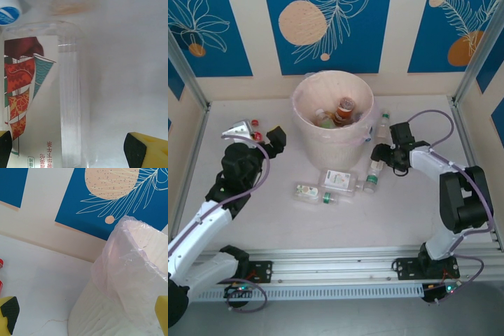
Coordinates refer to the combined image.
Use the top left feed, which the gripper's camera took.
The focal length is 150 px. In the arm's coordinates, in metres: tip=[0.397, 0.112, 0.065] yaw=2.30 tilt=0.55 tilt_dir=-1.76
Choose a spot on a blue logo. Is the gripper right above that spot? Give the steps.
Blue logo: at (3, 8)
Where the gripper would land: (68, 138)
Offset right in the image ≈ -0.059 m
Offset up in the image ≈ 0.097 m
Image right, in the arm's axes = (cos(yaw), sin(yaw)) = (cos(2.30), sin(2.30)) = (-0.666, 0.746)
Image up, in the arm's axes = (-sin(yaw), cos(yaw)) = (-0.746, -0.666)
Move = offset right * image right + offset up * image up = -0.059 * (-0.666, 0.746) + 0.097 * (-0.746, -0.666) = (-0.033, -0.109) m
Goal = tip + move = (0.397, 0.112) + (-0.033, -0.109) = (0.364, 0.003) m
Distance to move = sqrt((-0.033)^2 + (-0.109)^2) = 0.114 m
Lined up (within 0.02 m)? 0.114 >= 0.02, so no
